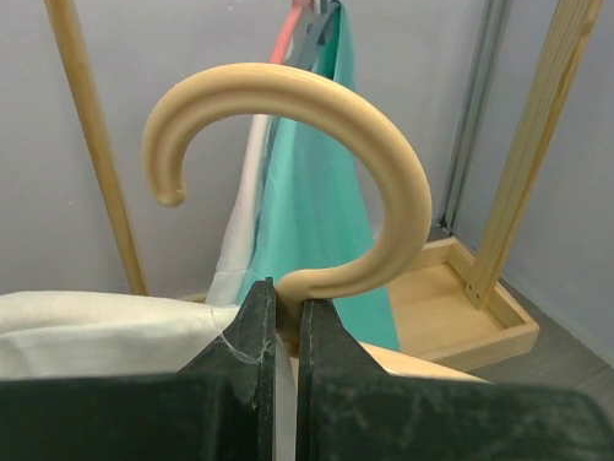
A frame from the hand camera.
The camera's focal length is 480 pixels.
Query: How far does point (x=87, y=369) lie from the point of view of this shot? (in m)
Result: about 0.170 meters
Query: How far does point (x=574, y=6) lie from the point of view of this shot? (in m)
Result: about 0.524 meters
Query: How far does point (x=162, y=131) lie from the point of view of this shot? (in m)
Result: about 0.101 meters
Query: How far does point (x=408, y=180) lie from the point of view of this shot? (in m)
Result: about 0.094 meters
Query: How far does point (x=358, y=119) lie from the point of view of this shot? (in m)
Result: about 0.088 meters
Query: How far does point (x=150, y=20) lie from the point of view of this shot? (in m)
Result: about 0.582 meters
